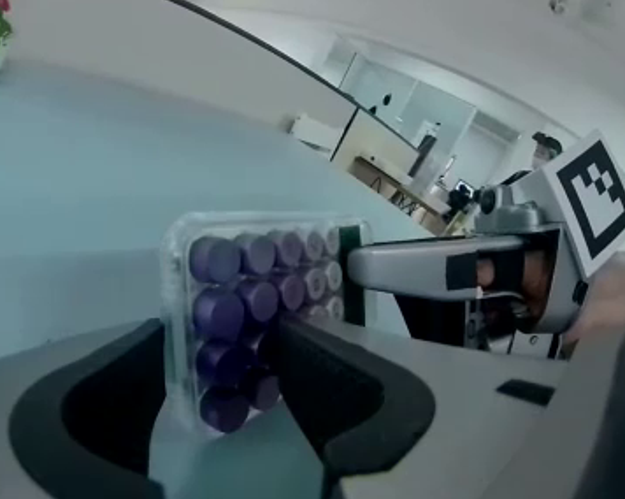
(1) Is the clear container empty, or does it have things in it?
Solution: It is holding rows of round pieces, many of them purple.
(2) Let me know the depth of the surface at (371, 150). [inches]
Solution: ~67.3 inches
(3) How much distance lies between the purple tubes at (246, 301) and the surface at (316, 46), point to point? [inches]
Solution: ~183.7 inches
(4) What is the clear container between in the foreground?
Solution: It is between the two dark gripper fingers at the bottom of the view.
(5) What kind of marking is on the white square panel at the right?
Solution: It has a black-and-white blocky pattern, like a printed square marker code.
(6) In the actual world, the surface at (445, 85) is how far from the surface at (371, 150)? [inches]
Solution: ~147.0 inches
